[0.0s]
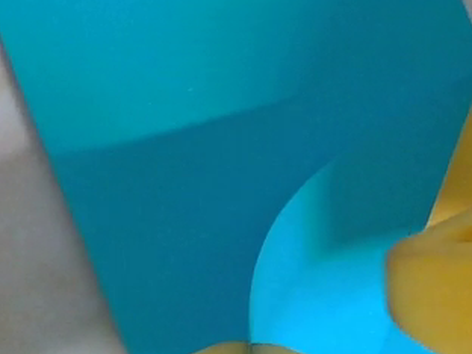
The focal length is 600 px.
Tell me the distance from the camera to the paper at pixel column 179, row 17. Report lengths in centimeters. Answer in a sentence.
Relative to the camera, the paper at pixel column 179, row 17 sits at a depth of 12.3 centimeters.
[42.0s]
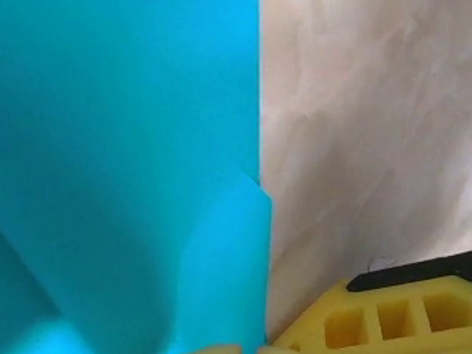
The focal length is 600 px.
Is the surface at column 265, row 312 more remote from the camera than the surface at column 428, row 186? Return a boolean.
false
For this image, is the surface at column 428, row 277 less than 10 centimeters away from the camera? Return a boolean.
false
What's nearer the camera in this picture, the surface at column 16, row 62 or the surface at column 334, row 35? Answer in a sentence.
Between the surface at column 16, row 62 and the surface at column 334, row 35, the lens is nearest to the surface at column 16, row 62.
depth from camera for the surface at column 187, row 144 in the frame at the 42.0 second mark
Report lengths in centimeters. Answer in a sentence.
The depth of the surface at column 187, row 144 in the frame at the 42.0 second mark is 10.8 centimeters.
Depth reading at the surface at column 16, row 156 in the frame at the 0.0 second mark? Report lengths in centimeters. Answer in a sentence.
The surface at column 16, row 156 in the frame at the 0.0 second mark sits 11.3 centimeters from the camera.
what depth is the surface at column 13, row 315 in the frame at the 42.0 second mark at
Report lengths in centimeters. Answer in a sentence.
Looking through the camera, the surface at column 13, row 315 in the frame at the 42.0 second mark is about 9.3 centimeters away.
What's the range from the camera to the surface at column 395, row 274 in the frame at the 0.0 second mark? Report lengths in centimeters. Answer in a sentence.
The surface at column 395, row 274 in the frame at the 0.0 second mark is at a depth of 9.8 centimeters.
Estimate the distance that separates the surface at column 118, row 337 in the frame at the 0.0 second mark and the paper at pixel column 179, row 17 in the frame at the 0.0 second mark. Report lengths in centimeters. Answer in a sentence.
The distance separating the surface at column 118, row 337 in the frame at the 0.0 second mark and the paper at pixel column 179, row 17 in the frame at the 0.0 second mark is roughly 6.8 centimeters.
